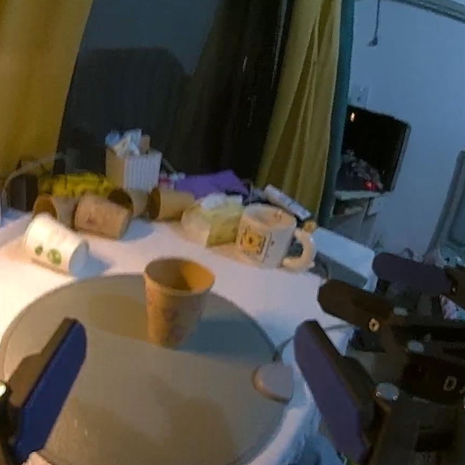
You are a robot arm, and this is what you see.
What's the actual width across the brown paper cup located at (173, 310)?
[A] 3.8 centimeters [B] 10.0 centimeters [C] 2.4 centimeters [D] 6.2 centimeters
D
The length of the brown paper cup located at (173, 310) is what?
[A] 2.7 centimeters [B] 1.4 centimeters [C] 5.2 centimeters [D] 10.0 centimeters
D
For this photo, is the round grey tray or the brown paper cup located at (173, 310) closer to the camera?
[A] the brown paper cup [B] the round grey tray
B
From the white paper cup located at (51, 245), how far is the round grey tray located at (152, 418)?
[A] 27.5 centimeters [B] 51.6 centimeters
A
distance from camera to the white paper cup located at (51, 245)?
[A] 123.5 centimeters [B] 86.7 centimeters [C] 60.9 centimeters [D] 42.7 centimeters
D
